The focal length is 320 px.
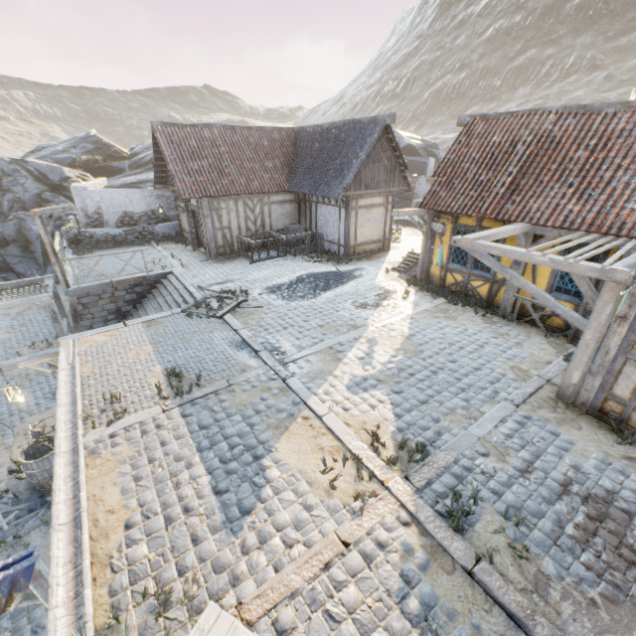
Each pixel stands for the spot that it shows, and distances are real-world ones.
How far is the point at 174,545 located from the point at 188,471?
1141 mm

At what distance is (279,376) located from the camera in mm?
7449

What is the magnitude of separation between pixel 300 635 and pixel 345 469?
7.06 feet

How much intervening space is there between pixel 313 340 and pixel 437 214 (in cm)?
616

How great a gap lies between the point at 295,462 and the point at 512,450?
12.5 ft

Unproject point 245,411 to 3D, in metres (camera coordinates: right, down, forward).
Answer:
(-1.47, 1.92, 6.50)

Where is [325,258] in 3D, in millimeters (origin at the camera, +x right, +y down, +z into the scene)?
(373, -2958, 15906)

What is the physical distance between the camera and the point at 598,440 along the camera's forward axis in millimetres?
5781

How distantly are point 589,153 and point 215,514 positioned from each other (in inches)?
472

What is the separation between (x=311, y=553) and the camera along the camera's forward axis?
419cm

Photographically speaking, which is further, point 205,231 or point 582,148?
point 205,231

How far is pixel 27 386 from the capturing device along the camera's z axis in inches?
489

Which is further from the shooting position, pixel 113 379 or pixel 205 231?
pixel 205 231

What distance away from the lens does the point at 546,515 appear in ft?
15.1

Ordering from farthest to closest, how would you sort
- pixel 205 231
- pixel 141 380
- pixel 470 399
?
pixel 205 231 > pixel 141 380 > pixel 470 399

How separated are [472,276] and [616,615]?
8.87m

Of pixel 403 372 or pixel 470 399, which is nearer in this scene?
pixel 470 399

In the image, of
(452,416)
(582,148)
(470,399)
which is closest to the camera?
(452,416)

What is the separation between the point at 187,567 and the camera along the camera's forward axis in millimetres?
4055

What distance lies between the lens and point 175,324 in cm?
995

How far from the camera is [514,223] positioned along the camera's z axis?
9055 millimetres

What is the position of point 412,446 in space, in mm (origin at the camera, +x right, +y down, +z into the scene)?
(1701, 2306, 5699)

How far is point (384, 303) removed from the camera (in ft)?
36.5
